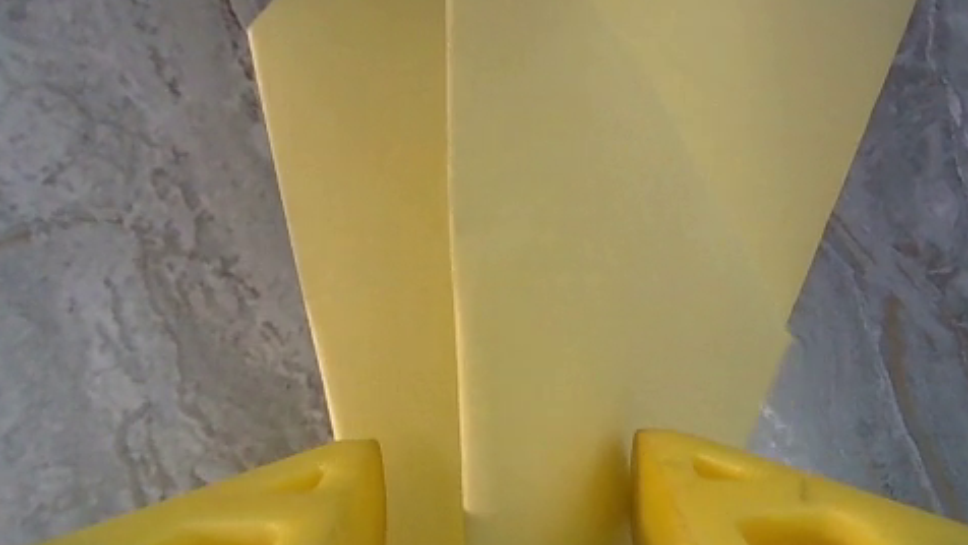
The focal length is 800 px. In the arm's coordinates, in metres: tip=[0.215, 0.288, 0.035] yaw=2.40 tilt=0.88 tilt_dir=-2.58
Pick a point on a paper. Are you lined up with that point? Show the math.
Paper: at (346, 45)
Going straight down, the gripper lands at: (510, 474)
Gap right in the image ≈ -0.021 m
Gap up in the image ≈ 0.062 m
Image right, in the arm's axes = (cos(yaw), sin(yaw)) = (cos(2.40), sin(2.40)) = (-0.737, 0.675)
Image up, in the arm's axes = (-sin(yaw), cos(yaw)) = (-0.675, -0.737)
Move = gap right × image right + gap up × image up = -0.021 × (-0.737, 0.675) + 0.062 × (-0.675, -0.737) = (-0.026, -0.060) m
Goal = tip + move = (0.215, 0.288) + (-0.026, -0.060) = (0.189, 0.228) m
Length of the move = √((-0.026)² + (-0.060)²) = 0.065 m
Lined up (within 0.02 m)? 0.065 ≥ 0.02, so no
